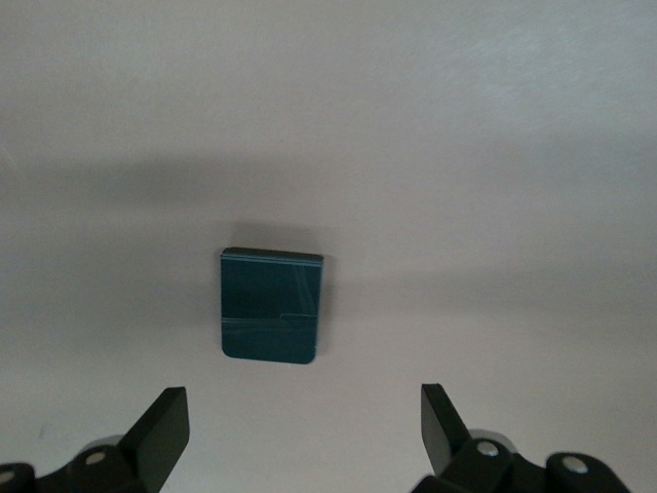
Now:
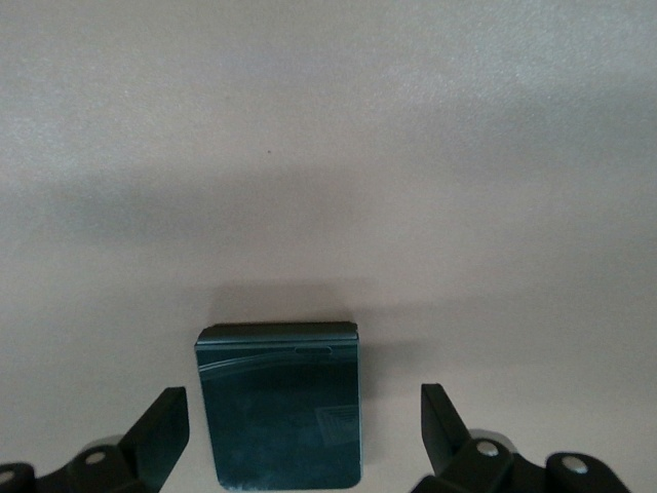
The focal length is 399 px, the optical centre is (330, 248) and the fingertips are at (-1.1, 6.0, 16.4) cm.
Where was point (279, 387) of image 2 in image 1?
[269, 290]
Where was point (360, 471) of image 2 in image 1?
[314, 354]
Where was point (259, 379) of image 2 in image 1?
[257, 283]
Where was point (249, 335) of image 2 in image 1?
[254, 254]
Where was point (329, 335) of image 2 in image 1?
[305, 260]
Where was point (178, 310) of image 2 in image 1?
[208, 235]
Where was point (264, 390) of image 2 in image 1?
[259, 291]
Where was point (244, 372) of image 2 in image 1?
[248, 277]
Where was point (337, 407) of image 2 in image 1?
[304, 307]
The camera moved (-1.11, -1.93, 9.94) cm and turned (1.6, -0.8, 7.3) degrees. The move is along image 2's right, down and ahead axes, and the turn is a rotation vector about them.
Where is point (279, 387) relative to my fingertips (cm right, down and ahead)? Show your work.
In image 1: (269, 290)
Lens distortion: small
Corrected for the turn = (269, 290) rotated by (-1.6, 0.8, -7.3) degrees = (281, 308)
Parallax in y = 308 - 387 = -79 px
Pixels from centre = 308 - 248 = 60 px
Depth = (focal length · move down - pixels from centre · move ahead) / parallax = (399 · (-1.93) - 60 · 9.94) / (-79) = (-770.07 - 596.4) / (-79) = -1366.47 / (-79) = 17.3 cm
Right of the camera = (x - centre x) · depth / focal length = (279 - 330) · 17.3 / 399 = -2.2 cm
Down from the camera = (y - centre y) · depth / focal length = (387 - 248) · 17.3 / 399 = 6.0 cm
Offset = (right, down, depth) - fingertips = (-2.2, 6.0, 17.3) - (-1.1, 6.0, 16.4) = (-1.1, 0.0, 0.9) cm
Between the fingers? maybe
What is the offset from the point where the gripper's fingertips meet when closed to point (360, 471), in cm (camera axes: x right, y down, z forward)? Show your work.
In image 1: (314, 354)
Lens distortion: small
Corrected for the turn = (314, 354) rotated by (-1.6, 0.8, -7.3) degrees = (334, 367)
Parallax in y = 367 - 471 = -104 px
Pixels from centre = 367 - 248 = 119 px
Depth = (focal length · move down - pixels from centre · move ahead) / parallax = (399 · (-1.93) - 119 · 9.94) / (-104) = (-770.07 - 1182.86) / (-104) = -1952.93 / (-104) = 18.8 cm
Right of the camera ≈ 1.4 cm
Down from the camera ≈ 10.7 cm
Offset = (right, down, depth) - fingertips = (1.4, 10.7, 18.8) - (-1.1, 6.0, 16.4) = (2.5, 4.7, 2.4) cm
Between the fingers? no
